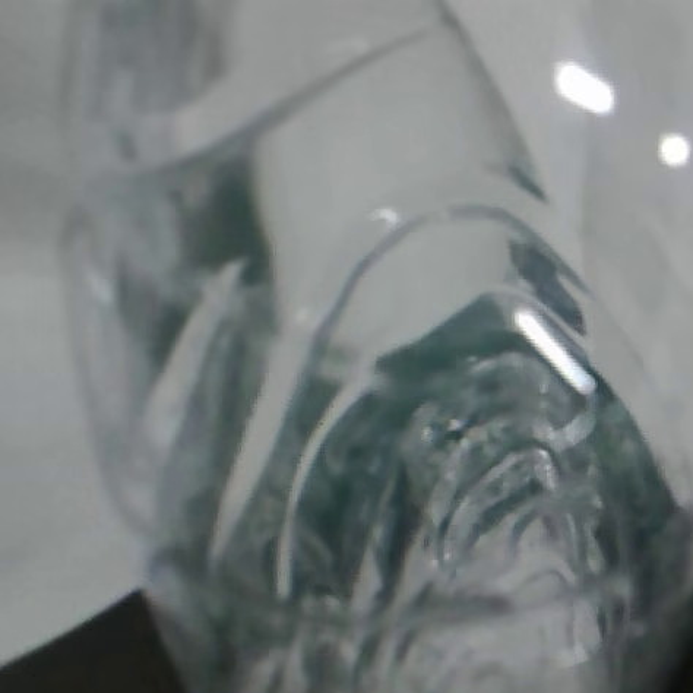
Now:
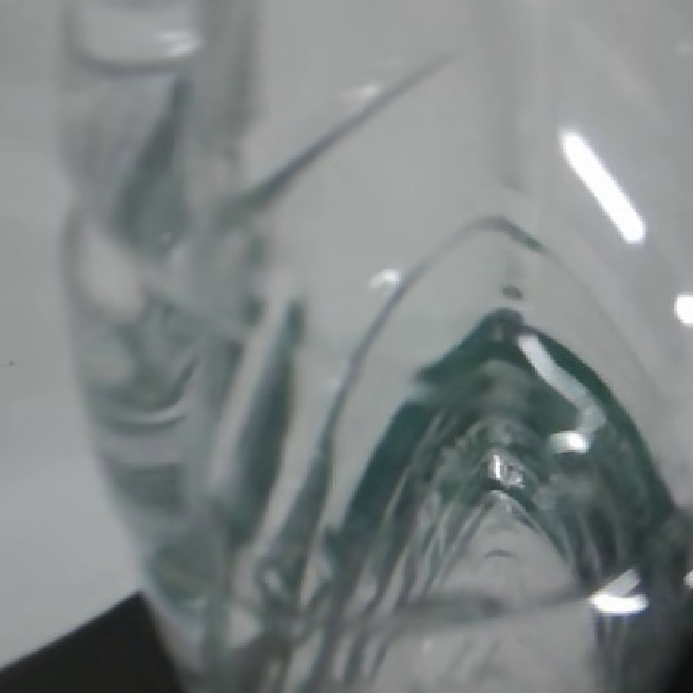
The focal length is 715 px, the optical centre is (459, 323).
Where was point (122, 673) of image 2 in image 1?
on the gripper
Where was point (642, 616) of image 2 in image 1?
on the gripper
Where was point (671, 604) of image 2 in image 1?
on the gripper
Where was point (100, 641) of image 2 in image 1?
on the gripper
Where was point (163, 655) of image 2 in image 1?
on the gripper
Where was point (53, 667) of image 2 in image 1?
on the gripper
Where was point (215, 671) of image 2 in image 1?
on the gripper
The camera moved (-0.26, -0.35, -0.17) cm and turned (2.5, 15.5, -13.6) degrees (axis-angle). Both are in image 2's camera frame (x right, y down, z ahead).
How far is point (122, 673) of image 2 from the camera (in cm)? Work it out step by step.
Same point in image 1: it moves with the camera, so can't triangulate
Depth ~ 6.2 cm
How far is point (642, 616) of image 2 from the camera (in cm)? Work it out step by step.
Same point in image 1: it moves with the camera, so can't triangulate
Depth ~ 9.1 cm
